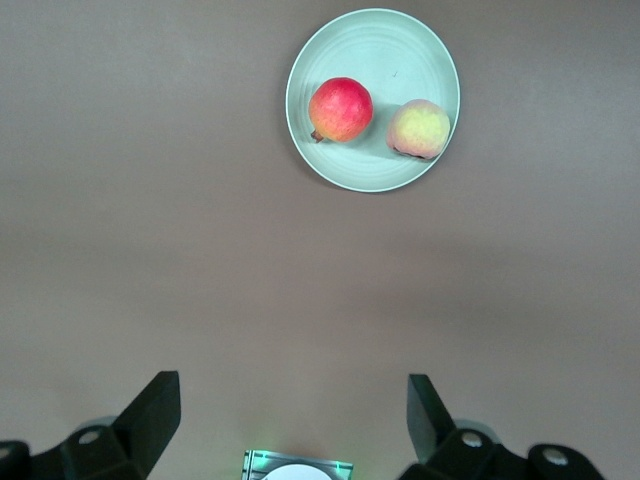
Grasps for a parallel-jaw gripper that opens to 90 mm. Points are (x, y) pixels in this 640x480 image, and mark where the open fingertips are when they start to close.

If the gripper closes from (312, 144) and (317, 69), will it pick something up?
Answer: No

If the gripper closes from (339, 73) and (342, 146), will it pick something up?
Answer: Yes

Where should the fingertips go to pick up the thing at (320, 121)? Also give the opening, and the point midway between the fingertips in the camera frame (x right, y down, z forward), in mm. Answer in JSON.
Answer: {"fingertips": [[309, 91], [371, 129]], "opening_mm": 90, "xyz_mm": [22, -163, 482]}

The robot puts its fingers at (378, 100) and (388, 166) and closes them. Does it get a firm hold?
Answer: No

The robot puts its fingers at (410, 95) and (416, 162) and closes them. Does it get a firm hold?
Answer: Yes

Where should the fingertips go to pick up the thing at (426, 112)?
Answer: [[417, 165], [418, 90]]

